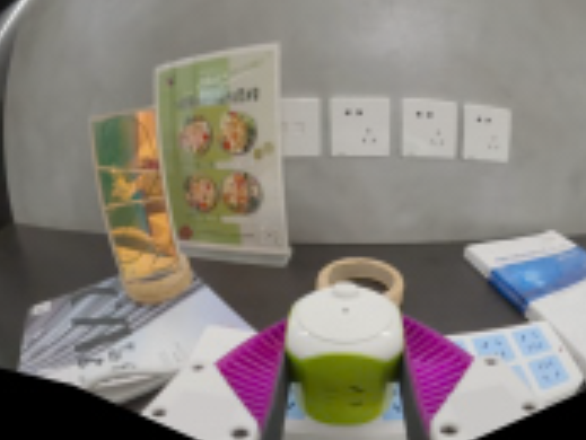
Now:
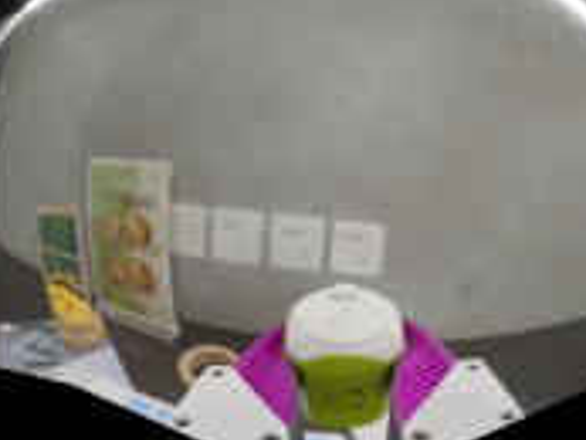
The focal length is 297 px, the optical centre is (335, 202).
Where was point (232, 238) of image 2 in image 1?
[355, 128]
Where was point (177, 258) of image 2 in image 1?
[286, 161]
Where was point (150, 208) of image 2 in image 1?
[252, 100]
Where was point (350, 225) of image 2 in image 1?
[479, 108]
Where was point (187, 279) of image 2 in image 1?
[298, 187]
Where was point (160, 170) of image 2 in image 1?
[265, 54]
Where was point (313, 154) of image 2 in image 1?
[435, 35]
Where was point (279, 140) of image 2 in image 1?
[398, 21]
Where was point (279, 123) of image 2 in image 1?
[395, 5]
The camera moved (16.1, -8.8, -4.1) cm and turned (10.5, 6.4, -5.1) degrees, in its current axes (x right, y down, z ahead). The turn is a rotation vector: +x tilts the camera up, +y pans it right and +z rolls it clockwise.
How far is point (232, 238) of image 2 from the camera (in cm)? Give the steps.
In image 1: (355, 128)
Lens distortion: too large to triangulate
Depth by eye ≈ 47.8 cm
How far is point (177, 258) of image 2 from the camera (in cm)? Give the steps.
In image 1: (286, 161)
Lens distortion: too large to triangulate
Depth by eye ≈ 47.7 cm
